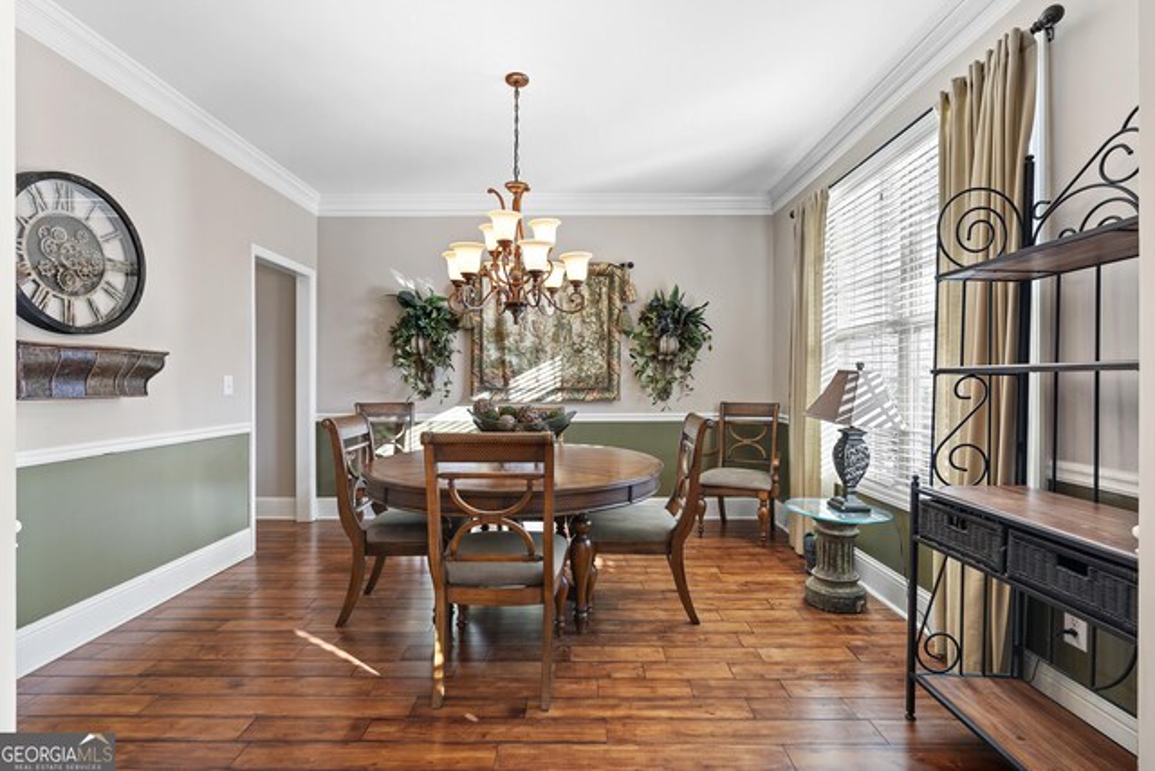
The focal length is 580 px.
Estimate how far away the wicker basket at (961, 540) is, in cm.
173.3
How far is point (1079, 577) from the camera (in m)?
1.358
